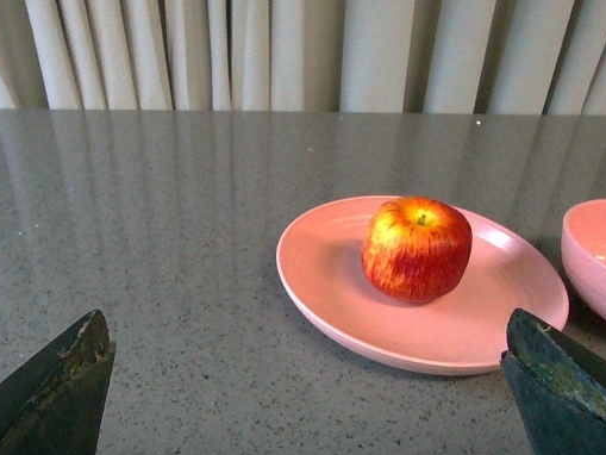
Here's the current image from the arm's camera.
Query: Which side edge of the frame is the apple farthest from: right or left?
Result: left
Query: If a marble started at the apple and rolled straight toward the right edge of the photo, would it cross the photo's centre line?
Result: no
